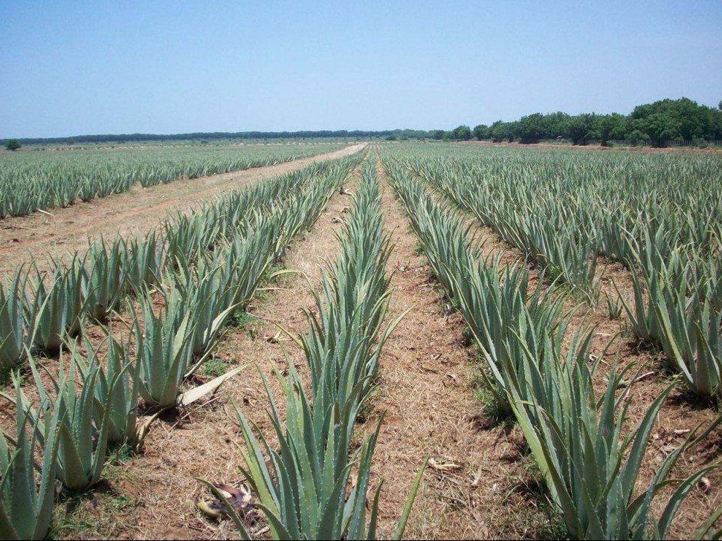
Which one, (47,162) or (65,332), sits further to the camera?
(47,162)

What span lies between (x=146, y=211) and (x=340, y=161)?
11.5 metres

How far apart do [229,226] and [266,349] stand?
106 inches

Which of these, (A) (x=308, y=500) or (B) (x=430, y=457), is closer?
(A) (x=308, y=500)

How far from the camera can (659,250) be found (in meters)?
3.49

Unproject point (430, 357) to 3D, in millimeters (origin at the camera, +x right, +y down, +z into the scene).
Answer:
(478, 591, 3053)

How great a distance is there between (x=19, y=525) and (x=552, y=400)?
5.92 feet

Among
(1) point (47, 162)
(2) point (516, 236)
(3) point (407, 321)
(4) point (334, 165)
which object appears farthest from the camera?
(1) point (47, 162)

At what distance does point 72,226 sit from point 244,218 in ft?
17.9

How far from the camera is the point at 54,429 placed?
1.45 meters

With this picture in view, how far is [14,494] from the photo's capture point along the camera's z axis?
1312mm

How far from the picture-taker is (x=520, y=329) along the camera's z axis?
6.67ft

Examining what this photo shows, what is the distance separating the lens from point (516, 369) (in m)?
2.16

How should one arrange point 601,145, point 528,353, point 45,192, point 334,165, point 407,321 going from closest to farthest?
point 528,353
point 407,321
point 45,192
point 334,165
point 601,145

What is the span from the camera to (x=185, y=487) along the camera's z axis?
180 cm

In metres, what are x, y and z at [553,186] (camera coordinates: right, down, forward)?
(3.15, -1.37, 7.30)

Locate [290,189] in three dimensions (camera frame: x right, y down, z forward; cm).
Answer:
(-142, -163, 904)

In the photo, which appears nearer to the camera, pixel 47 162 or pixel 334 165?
pixel 334 165

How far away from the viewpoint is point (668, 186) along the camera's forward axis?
7.40 m

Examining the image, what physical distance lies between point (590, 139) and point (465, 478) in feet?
229

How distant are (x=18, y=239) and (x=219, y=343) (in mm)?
5910

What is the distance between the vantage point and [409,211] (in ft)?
23.6

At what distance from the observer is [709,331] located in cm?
221
